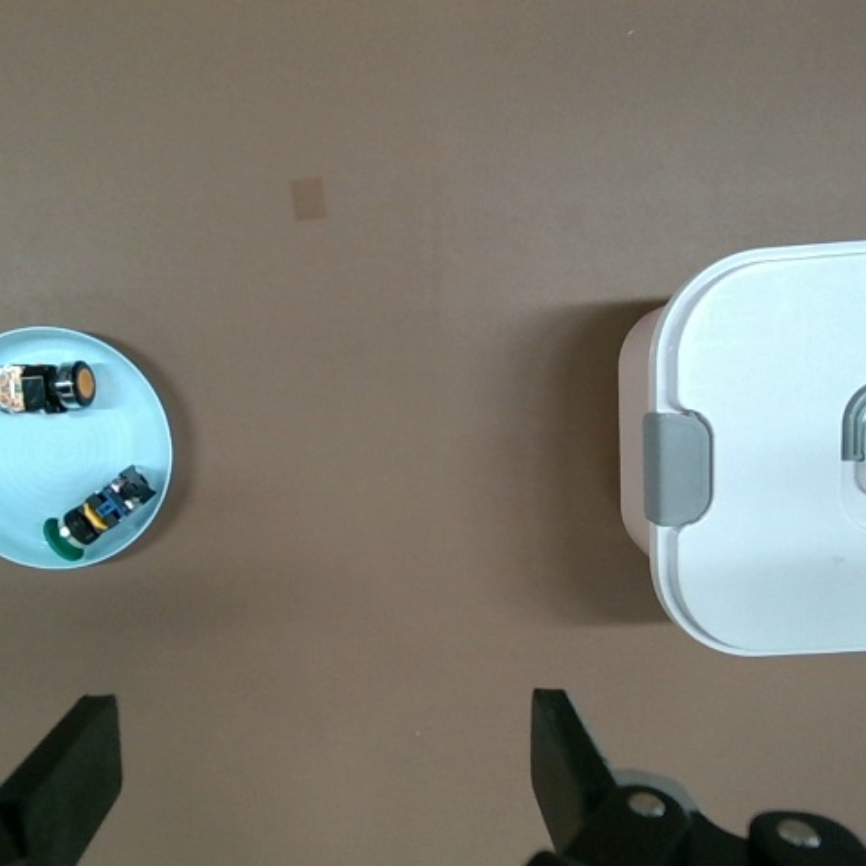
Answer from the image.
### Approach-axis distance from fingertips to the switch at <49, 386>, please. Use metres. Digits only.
0.351

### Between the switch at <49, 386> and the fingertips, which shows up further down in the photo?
the fingertips

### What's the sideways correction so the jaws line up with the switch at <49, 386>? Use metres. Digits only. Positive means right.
-0.227

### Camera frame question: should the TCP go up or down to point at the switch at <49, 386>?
up

